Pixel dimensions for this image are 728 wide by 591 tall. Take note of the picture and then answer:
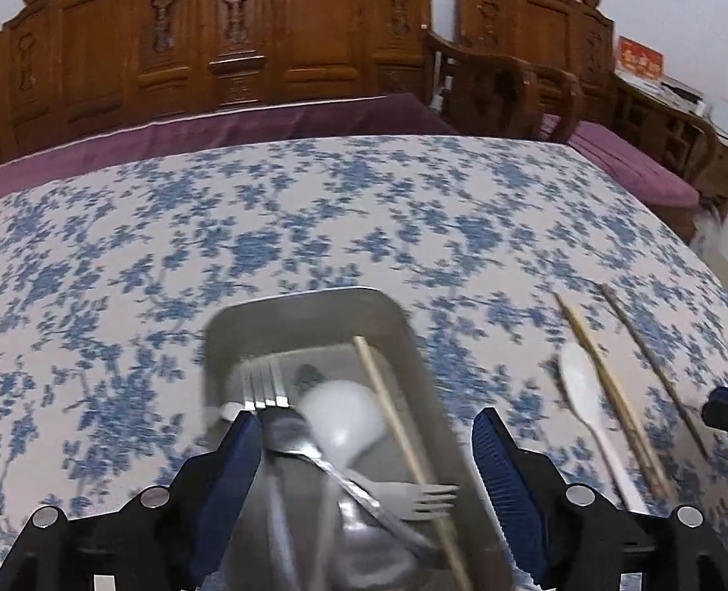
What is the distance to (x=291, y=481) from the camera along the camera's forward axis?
8.30 inches

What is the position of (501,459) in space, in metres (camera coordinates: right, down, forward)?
(0.035, 0.041, 0.092)

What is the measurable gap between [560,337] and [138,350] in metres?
0.340

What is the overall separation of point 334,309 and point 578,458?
0.196 meters

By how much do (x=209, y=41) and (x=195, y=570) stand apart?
1.250m

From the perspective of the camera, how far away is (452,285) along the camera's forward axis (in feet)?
1.148

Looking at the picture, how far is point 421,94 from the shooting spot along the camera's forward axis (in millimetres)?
1142

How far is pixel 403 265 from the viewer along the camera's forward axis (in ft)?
1.195

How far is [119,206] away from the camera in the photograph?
0.423 m

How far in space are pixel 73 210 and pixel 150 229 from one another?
0.515 ft

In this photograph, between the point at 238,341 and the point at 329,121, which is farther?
the point at 329,121

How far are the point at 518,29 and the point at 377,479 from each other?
1456 mm

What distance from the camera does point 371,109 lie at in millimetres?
1026

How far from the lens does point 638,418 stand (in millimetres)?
251

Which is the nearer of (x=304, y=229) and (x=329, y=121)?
(x=304, y=229)

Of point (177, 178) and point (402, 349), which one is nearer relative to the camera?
point (402, 349)

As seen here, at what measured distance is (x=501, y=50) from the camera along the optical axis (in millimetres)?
1135

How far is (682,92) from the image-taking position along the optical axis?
1.186 meters

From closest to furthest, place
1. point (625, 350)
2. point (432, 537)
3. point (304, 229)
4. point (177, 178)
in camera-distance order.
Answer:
point (432, 537), point (625, 350), point (304, 229), point (177, 178)

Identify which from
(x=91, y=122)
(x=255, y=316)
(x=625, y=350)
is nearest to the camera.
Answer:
(x=255, y=316)

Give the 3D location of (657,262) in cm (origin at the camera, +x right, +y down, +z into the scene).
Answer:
(37.4, -4.8, 41.7)

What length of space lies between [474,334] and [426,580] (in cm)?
18.8

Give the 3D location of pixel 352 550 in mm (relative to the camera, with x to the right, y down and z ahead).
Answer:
(-6, 133, 181)
